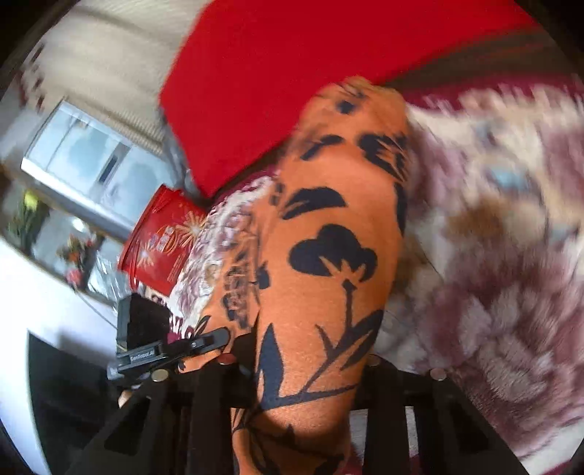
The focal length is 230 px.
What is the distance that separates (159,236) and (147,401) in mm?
634

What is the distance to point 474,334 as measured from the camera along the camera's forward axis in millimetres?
106

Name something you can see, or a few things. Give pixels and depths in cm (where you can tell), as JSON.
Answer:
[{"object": "firework design", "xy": [147, 256], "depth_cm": 56.3}, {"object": "window", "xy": [84, 157]}, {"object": "red cushion", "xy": [292, 73]}, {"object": "blurred blanket", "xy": [493, 238]}]

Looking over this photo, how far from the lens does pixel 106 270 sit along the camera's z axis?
3.641 ft

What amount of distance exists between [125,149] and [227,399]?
4.634ft

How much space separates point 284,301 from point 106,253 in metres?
1.602

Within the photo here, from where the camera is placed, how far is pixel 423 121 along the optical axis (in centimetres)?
20.3

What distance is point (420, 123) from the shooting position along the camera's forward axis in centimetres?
20.6

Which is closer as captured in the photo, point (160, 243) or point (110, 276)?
point (160, 243)

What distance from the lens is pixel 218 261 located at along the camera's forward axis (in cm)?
38.8

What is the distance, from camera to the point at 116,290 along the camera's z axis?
115.3 cm

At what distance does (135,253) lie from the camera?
21.52 inches

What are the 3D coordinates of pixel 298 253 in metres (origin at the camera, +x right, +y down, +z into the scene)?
(0.002, -0.001, 0.080)

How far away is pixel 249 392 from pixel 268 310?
0.107 feet

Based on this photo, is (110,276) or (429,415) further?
(110,276)

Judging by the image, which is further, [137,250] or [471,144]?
[137,250]

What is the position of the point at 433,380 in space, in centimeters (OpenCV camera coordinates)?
(5.3, 4.7, 6.3)

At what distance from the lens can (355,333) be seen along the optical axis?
2.75 inches
